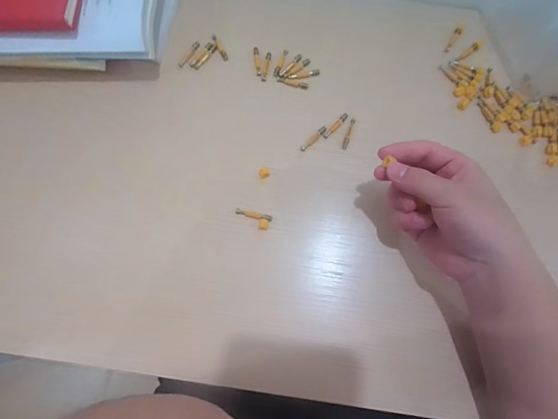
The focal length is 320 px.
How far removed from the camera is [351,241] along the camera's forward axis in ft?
1.12

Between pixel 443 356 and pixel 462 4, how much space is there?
440mm

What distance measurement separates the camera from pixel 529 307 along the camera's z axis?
0.715 feet

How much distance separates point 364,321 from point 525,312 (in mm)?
142

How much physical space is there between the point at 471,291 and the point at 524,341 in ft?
0.16

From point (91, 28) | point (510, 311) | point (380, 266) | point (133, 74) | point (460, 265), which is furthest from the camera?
point (133, 74)

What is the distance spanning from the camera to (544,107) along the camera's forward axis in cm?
35.8

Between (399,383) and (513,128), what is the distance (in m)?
0.31

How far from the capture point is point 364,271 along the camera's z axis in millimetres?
333

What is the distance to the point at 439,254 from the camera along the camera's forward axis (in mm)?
267

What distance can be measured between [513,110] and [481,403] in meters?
0.32

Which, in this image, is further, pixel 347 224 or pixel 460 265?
pixel 347 224

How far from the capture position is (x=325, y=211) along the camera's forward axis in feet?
1.17

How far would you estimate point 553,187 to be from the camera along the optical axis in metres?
0.34

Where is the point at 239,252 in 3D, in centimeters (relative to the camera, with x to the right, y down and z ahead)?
(-4.1, 4.6, 35.5)

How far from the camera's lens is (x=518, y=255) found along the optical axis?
21.9cm

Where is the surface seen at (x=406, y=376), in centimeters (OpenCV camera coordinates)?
(12.6, 16.3, 30.1)

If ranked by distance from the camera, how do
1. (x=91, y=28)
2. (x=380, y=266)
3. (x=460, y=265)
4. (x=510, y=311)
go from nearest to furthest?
1. (x=510, y=311)
2. (x=460, y=265)
3. (x=380, y=266)
4. (x=91, y=28)

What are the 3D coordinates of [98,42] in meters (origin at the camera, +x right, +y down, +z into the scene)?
(-0.191, -0.179, 0.366)

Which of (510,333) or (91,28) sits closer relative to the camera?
(510,333)

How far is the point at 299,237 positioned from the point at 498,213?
0.633ft

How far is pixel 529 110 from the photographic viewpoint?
0.36 metres

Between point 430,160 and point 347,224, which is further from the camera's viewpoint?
point 347,224
